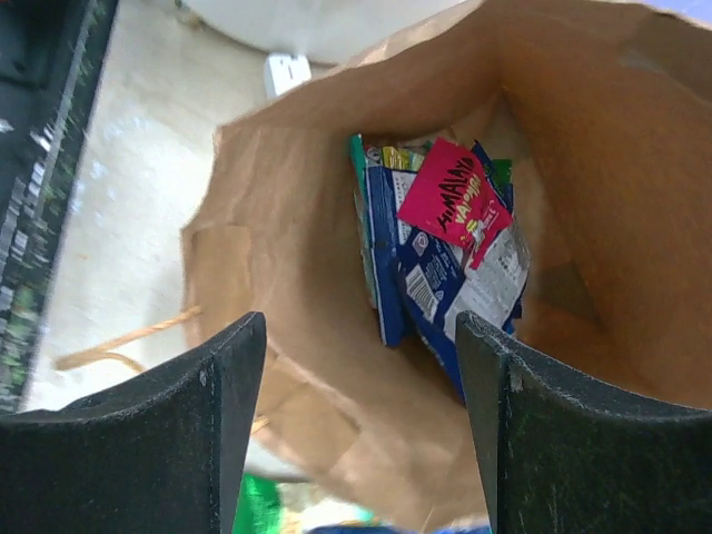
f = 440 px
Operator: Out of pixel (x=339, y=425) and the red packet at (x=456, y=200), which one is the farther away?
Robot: red packet at (x=456, y=200)
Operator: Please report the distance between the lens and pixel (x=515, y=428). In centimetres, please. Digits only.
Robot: 9.2
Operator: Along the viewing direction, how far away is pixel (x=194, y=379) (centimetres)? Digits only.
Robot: 8.8
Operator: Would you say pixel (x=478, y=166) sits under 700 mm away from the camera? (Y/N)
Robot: Y
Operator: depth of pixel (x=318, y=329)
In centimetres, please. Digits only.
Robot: 30.1
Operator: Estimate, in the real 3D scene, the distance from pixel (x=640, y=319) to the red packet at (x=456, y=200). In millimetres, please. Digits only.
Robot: 177
